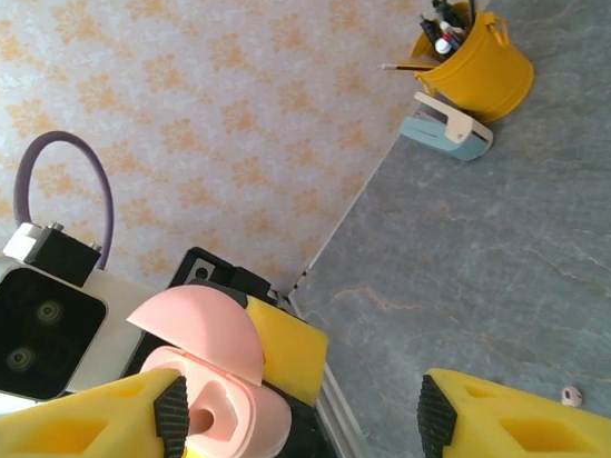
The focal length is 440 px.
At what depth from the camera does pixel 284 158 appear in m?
0.73

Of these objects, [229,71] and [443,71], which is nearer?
[443,71]

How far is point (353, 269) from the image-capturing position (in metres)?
0.65

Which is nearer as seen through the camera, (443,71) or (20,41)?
(443,71)

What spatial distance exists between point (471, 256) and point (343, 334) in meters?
0.22

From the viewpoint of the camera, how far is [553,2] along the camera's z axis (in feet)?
1.75

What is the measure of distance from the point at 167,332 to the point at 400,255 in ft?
1.63

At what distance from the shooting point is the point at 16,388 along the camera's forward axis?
15.0cm

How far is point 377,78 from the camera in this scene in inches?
28.19

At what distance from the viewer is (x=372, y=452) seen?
49.7cm

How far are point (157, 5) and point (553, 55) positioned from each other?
50.1cm

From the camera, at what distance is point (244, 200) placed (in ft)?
2.42

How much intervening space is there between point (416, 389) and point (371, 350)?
9.1cm

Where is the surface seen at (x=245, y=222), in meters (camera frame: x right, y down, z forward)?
(-0.105, -0.011, 0.757)

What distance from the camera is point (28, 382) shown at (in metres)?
0.15

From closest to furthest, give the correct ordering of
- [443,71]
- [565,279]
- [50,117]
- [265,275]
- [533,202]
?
[565,279]
[533,202]
[443,71]
[50,117]
[265,275]

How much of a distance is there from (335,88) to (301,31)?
0.340 ft

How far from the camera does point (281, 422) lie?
0.12 m

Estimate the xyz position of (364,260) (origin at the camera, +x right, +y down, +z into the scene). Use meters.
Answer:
(0.086, 0.046, 0.639)

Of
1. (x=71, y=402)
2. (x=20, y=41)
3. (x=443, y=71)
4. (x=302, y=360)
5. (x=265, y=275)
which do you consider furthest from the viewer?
(x=265, y=275)

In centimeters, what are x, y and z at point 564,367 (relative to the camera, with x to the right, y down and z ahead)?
(22.1, 11.8, 37.0)

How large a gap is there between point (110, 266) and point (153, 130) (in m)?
0.24

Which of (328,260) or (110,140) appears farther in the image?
(328,260)
